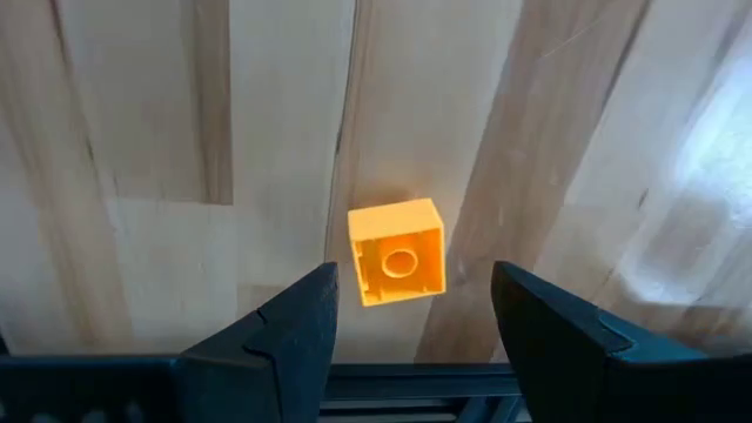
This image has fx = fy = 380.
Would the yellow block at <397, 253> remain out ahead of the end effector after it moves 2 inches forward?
No
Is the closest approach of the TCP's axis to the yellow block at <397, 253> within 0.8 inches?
Yes
